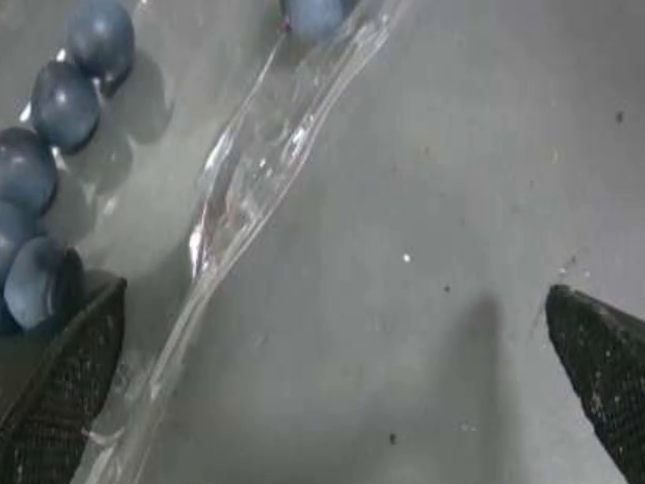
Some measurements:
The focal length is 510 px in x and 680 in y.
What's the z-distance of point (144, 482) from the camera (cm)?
13.2 cm.

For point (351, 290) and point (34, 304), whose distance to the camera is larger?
That's point (351, 290).

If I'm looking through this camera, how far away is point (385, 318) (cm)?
Approximately 14.3 cm.

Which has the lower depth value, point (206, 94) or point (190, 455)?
That's point (190, 455).

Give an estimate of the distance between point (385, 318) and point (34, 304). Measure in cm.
Just about 9.1 cm.

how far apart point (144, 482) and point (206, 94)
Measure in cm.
That's roughly 8.9 cm.

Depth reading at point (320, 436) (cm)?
It's about 13.5 cm away.

